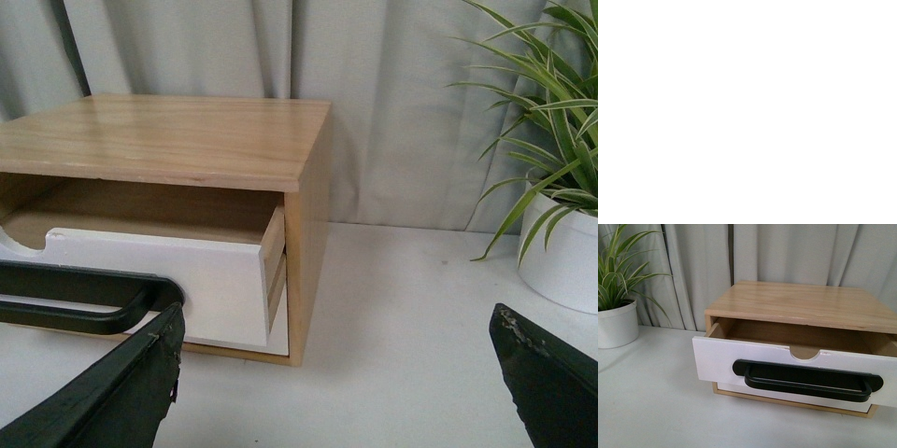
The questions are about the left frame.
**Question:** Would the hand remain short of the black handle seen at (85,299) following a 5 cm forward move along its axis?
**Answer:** yes

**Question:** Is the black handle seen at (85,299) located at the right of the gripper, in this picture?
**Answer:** no

